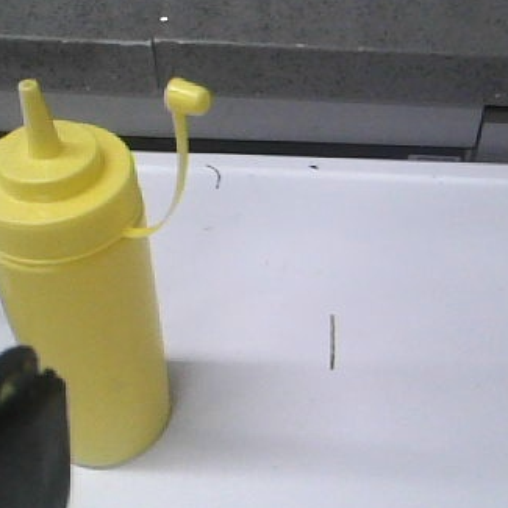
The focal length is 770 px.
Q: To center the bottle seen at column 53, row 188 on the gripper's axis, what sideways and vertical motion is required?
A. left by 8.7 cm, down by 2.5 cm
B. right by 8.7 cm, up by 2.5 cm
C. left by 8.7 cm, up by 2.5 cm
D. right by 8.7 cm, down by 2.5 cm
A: A.
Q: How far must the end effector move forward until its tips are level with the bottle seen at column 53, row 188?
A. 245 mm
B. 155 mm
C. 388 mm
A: B.
